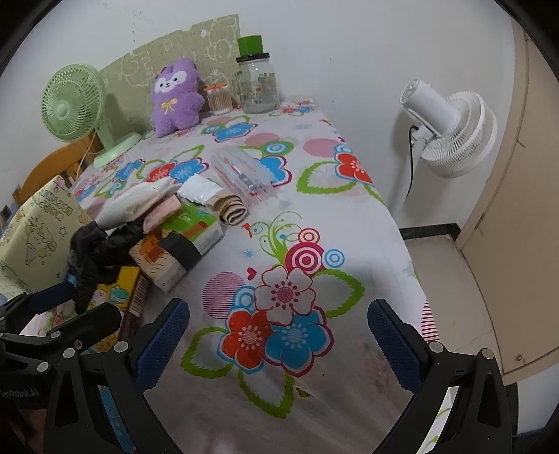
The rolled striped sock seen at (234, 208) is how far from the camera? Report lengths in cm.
approximately 17.9 cm

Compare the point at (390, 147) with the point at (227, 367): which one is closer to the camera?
the point at (227, 367)

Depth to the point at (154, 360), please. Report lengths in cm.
approximately 6.7 cm

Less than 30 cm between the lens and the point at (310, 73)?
no

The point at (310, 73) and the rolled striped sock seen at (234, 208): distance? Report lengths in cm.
approximately 51.8 cm

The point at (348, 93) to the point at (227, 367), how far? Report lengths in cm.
approximately 66.7 cm

